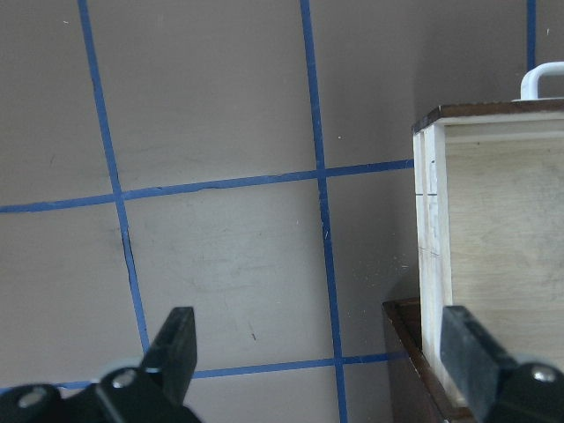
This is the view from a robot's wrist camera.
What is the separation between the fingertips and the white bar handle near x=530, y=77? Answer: around 28.4 cm
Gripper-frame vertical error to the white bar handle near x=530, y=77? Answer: 10.7 cm up
